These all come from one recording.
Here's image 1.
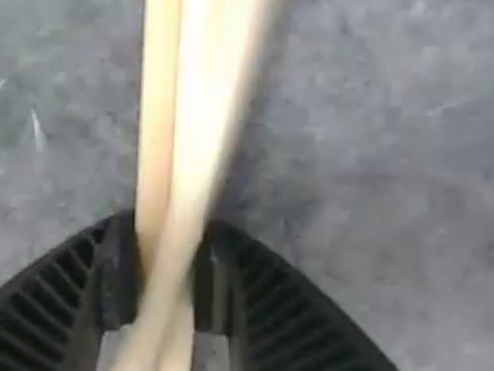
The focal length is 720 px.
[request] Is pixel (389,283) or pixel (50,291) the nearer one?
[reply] pixel (50,291)
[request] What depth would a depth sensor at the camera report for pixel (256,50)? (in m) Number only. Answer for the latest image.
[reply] 0.10
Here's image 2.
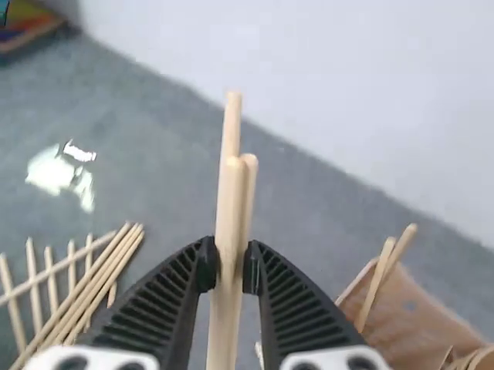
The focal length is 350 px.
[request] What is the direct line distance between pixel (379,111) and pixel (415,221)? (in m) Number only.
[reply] 0.15
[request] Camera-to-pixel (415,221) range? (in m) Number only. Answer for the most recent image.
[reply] 0.46
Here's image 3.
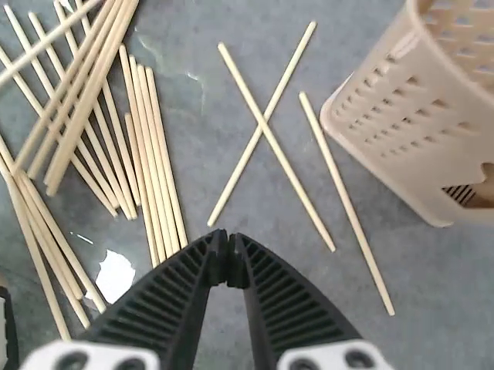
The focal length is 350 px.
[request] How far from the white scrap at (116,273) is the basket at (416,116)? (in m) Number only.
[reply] 0.24
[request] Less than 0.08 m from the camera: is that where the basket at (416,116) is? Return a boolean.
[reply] False
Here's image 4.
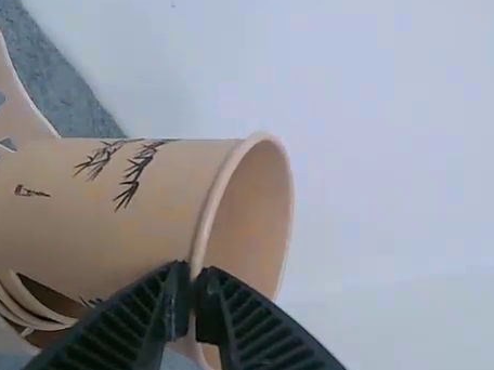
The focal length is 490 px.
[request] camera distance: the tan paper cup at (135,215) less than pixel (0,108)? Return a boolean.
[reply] True
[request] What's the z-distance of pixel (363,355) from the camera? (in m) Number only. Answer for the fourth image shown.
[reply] 0.62
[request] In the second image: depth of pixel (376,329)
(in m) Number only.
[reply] 0.29
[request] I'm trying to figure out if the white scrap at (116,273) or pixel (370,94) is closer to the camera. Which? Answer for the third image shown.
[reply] pixel (370,94)
